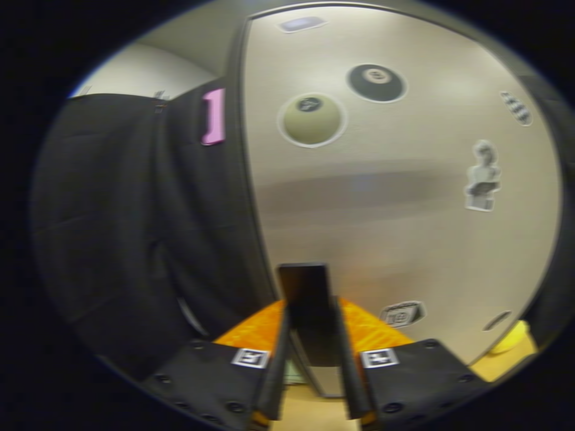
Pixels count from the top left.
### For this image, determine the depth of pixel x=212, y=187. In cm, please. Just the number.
57.7

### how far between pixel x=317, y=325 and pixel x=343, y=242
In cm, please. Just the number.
7.0

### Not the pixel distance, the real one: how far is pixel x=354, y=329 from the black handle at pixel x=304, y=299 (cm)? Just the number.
3.7

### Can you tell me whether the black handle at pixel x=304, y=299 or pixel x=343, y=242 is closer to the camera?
black handle at pixel x=304, y=299

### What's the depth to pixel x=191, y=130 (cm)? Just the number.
61.0

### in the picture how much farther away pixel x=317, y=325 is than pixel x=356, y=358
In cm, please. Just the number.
5.3

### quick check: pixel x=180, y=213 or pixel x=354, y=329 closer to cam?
pixel x=354, y=329

